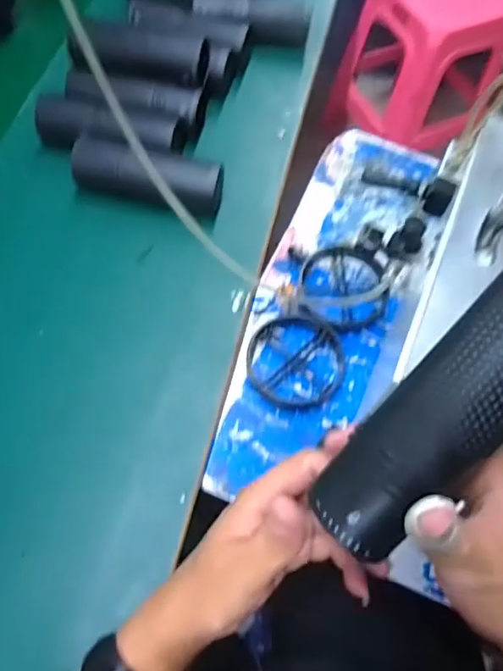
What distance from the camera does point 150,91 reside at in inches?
24.00

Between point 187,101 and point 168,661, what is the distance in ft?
1.863

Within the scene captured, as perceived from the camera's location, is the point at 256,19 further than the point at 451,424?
Yes

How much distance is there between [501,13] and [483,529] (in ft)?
4.839

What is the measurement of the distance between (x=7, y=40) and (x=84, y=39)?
1.573ft

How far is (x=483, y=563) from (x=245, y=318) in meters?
0.361

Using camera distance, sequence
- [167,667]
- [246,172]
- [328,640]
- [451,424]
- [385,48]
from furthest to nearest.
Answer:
1. [385,48]
2. [246,172]
3. [328,640]
4. [167,667]
5. [451,424]

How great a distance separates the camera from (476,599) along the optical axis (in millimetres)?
244

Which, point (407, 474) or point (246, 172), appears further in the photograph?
point (246, 172)

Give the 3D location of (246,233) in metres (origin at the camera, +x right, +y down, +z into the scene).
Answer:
(-0.005, -0.117, 0.589)

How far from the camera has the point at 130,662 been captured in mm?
302

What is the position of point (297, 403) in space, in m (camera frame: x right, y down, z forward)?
(0.047, 0.069, 0.519)

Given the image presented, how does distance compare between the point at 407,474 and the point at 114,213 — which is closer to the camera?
the point at 407,474

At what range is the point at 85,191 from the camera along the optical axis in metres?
0.575

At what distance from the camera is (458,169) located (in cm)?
50.6

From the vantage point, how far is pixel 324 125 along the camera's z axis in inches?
64.97

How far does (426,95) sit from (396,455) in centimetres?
135.1

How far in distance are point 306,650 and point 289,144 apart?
564 millimetres

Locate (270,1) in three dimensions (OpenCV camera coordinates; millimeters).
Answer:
(26, -461, 709)

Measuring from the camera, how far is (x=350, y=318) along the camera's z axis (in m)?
0.567

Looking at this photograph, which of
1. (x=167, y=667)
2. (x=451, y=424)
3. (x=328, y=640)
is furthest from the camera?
(x=328, y=640)

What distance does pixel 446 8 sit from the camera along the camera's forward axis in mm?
1316

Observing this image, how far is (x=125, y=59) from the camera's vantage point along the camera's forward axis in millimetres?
603
